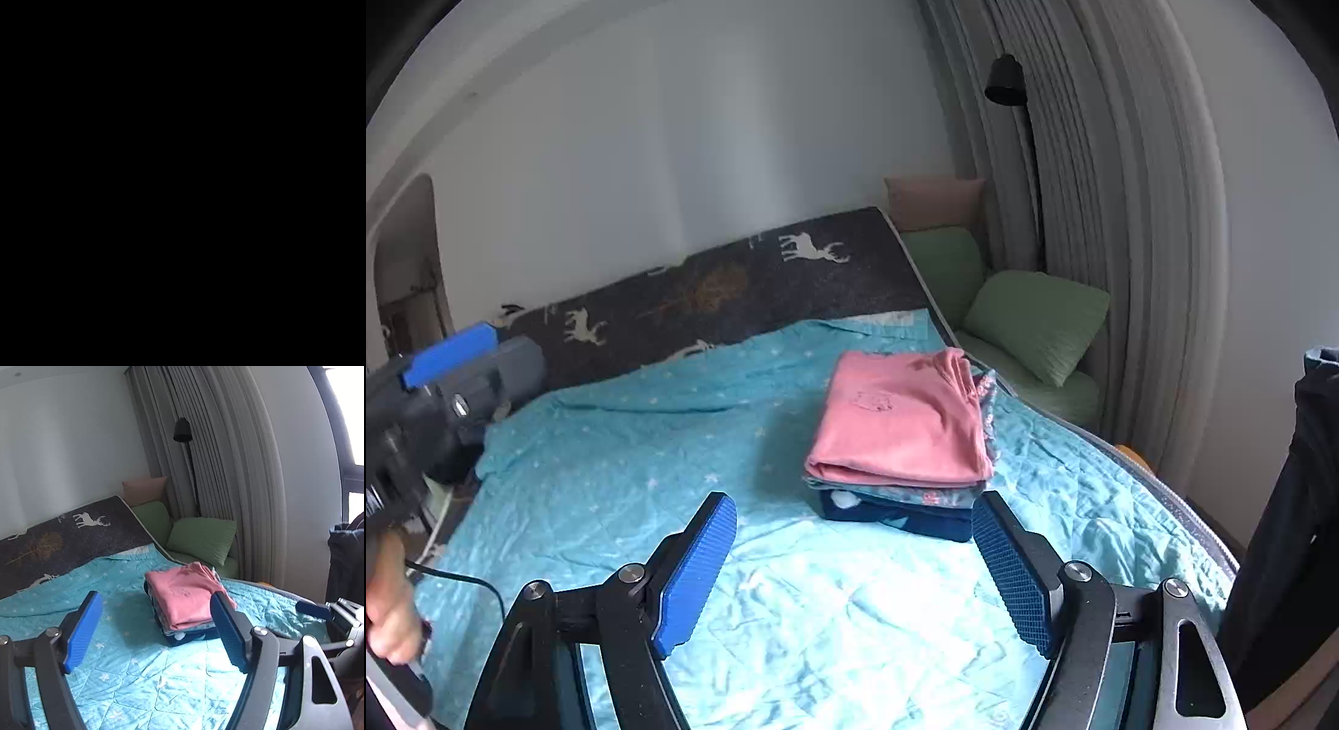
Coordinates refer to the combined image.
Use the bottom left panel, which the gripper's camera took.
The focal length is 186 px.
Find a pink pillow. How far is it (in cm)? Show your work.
Position in the image: (145, 489)
Opposite edges: (143, 478), (147, 502)
Apparent span = sqrt((147 - 143)**2 + (502 - 478)**2) = 24 px
Physical span ~ 19.8 cm
Distance from the camera = focal length * physical span / apparent span = 186 * 19.8 / 24 = 153.5 cm
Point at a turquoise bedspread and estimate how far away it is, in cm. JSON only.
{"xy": [132, 682], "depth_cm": 34.5}
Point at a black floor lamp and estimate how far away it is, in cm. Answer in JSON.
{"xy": [183, 431], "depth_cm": 94.7}
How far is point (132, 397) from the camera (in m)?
1.348
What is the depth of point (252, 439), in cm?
78.1
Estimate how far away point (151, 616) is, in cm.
59.0
